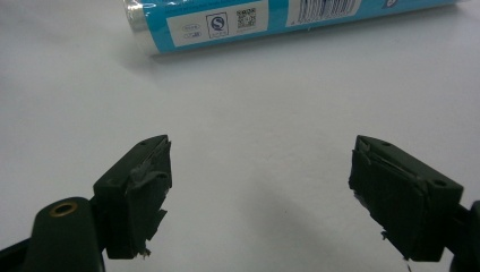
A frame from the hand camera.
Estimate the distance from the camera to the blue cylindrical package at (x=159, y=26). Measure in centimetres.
17.6 cm
